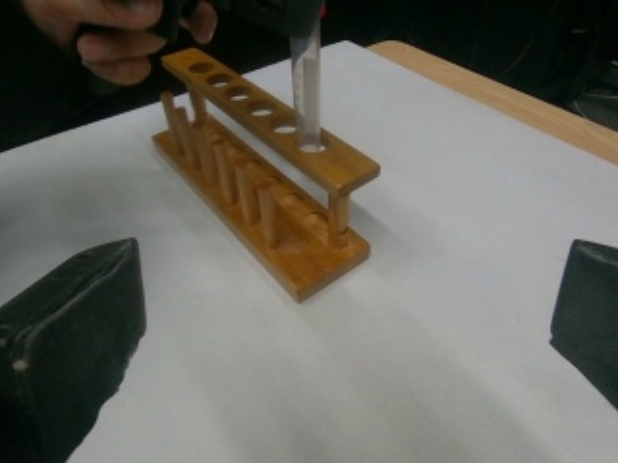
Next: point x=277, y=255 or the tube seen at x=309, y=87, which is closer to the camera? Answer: tube seen at x=309, y=87
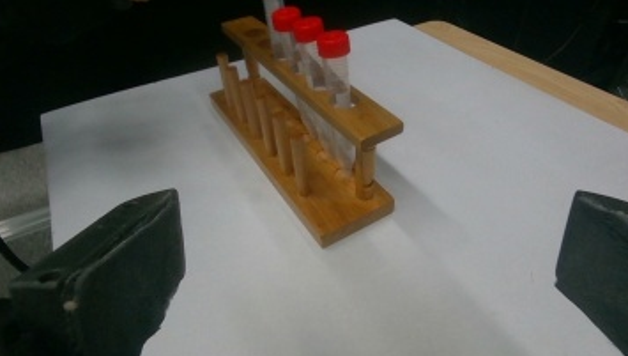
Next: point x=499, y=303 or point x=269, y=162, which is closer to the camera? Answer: point x=499, y=303
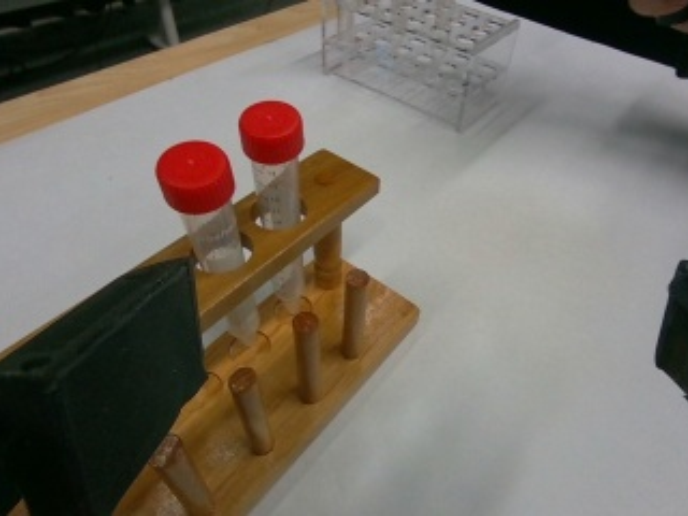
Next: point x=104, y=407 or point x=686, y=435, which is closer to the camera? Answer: point x=104, y=407
